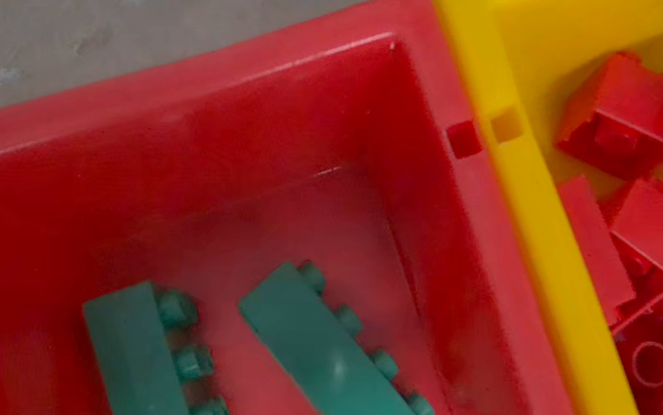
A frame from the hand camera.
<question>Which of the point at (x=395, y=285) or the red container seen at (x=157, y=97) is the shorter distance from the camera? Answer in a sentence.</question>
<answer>Of the point at (x=395, y=285) and the red container seen at (x=157, y=97), the shallower in depth is the red container seen at (x=157, y=97).</answer>
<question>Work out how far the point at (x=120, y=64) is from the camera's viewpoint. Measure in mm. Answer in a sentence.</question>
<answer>Seen from the camera, the point at (x=120, y=64) lies at a depth of 208 millimeters.</answer>
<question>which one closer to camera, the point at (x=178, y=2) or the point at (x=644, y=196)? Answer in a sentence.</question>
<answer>In the depth comparison of the point at (x=178, y=2) and the point at (x=644, y=196), the closer one is the point at (x=644, y=196).</answer>
